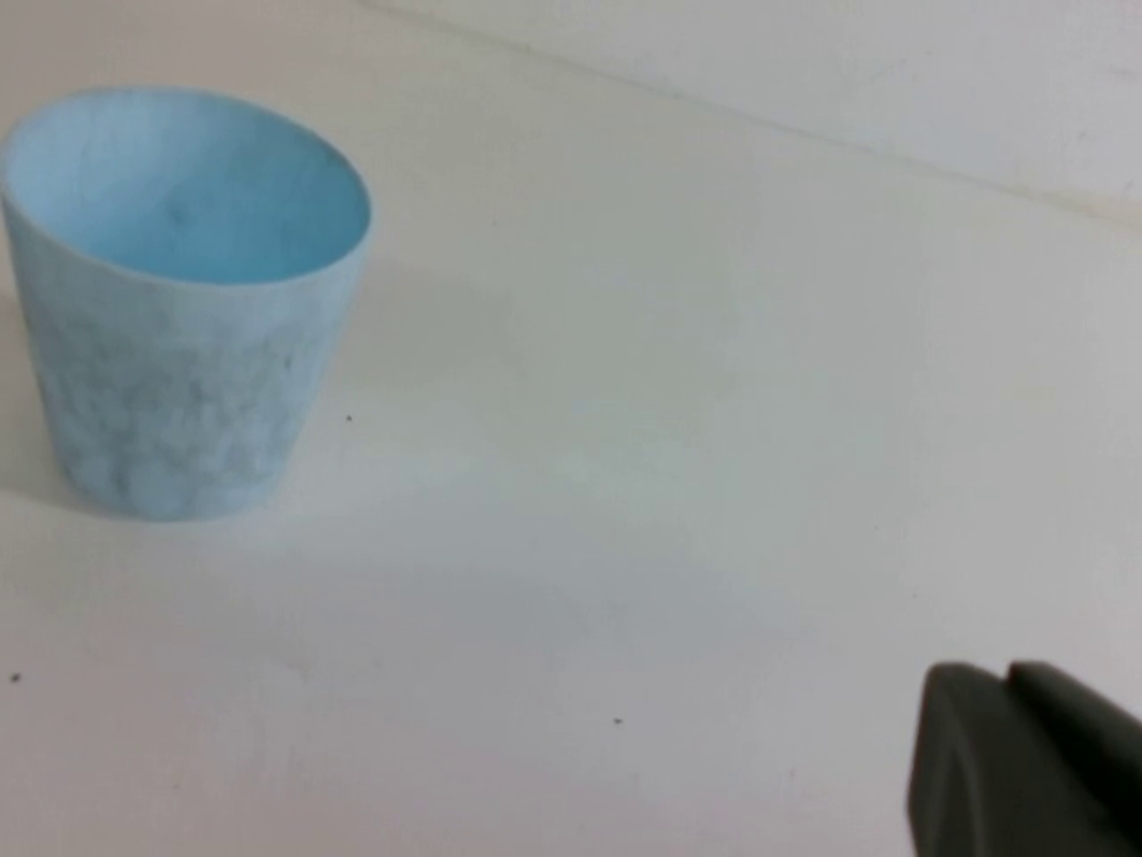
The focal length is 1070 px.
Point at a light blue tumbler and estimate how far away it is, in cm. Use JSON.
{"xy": [179, 304], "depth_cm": 21.0}
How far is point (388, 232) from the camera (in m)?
0.39
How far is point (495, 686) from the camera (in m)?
0.27
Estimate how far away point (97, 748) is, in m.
0.23
